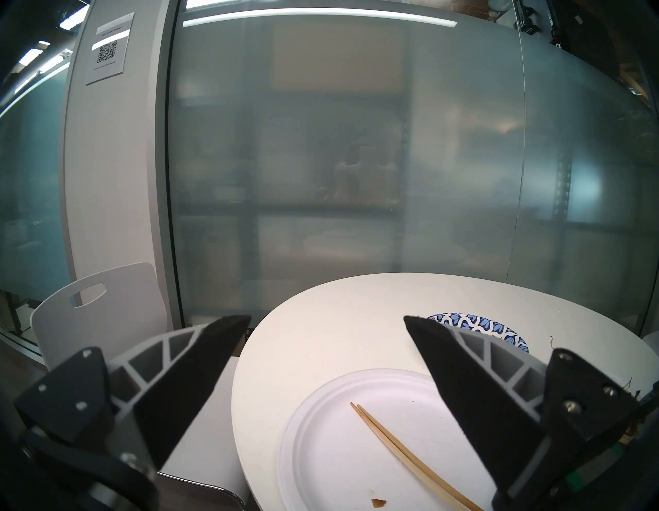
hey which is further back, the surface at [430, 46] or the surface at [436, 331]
the surface at [430, 46]
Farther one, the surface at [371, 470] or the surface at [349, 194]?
the surface at [349, 194]
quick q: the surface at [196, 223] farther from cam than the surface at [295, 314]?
yes
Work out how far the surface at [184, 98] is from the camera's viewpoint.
0.827 m
